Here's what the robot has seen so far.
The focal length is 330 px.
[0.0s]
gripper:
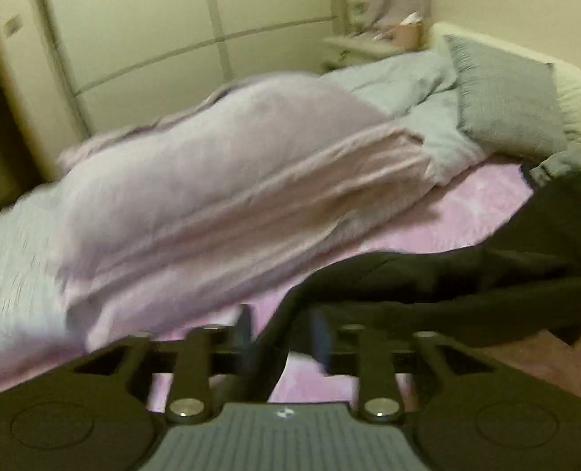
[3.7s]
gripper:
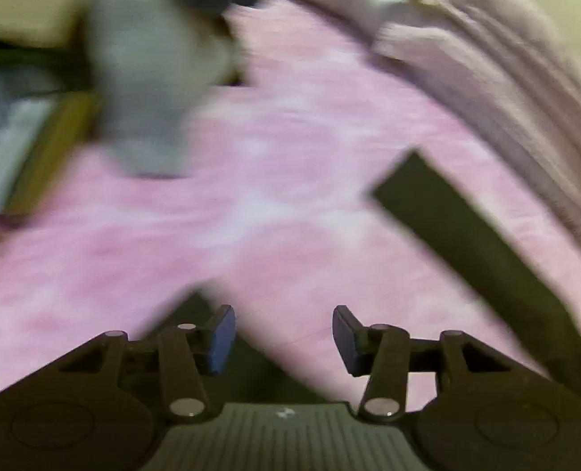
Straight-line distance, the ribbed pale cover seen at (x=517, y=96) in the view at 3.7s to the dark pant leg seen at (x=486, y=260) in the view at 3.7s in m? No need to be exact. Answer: 0.31 meters.
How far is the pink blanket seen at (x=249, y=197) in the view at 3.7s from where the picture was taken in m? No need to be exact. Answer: 0.28 meters.
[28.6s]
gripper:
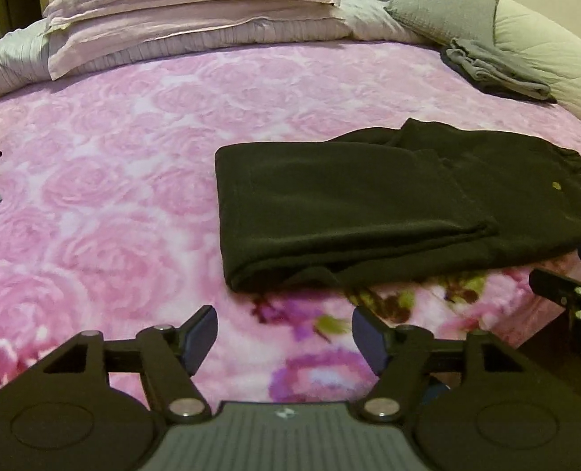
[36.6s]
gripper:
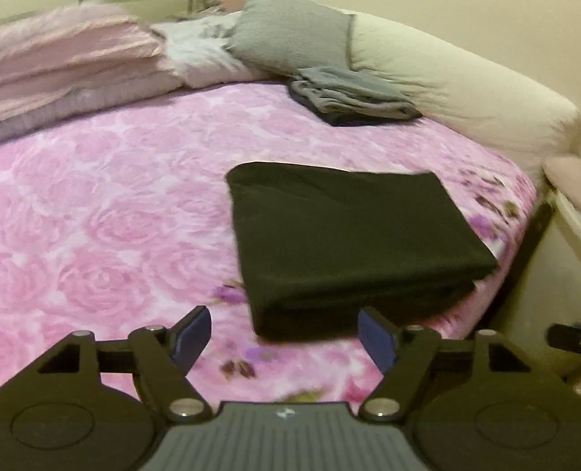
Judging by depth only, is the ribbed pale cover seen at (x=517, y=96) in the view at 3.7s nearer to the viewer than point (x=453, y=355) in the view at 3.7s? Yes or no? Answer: No.
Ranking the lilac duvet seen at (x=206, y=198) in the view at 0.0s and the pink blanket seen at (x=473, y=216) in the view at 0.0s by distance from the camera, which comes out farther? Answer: The pink blanket.
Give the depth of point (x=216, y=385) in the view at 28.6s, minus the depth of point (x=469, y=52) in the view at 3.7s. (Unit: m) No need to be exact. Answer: -0.22 meters.
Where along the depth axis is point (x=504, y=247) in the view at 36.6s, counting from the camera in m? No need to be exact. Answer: 0.50 meters.
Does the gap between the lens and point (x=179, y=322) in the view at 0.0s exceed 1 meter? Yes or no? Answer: No.
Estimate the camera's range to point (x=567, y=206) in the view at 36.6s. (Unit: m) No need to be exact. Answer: 0.64 meters.
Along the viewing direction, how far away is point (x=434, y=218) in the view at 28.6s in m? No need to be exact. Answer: 0.31 meters.
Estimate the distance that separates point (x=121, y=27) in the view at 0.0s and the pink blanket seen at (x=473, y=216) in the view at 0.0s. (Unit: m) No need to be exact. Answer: 1.86 meters.
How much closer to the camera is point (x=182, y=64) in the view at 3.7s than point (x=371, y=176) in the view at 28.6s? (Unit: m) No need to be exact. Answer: 0.12 meters.
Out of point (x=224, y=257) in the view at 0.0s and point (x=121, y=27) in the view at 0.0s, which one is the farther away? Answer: Point (x=121, y=27) in the view at 0.0s.
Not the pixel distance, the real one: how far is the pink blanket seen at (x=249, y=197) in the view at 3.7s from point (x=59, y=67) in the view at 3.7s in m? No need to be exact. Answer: 0.21 meters.
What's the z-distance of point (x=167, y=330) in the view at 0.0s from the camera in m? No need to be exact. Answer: 0.55 meters.
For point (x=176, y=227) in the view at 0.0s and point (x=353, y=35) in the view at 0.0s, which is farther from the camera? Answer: Point (x=353, y=35) in the view at 0.0s.
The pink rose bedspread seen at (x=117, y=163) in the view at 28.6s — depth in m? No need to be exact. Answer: 0.39 meters.
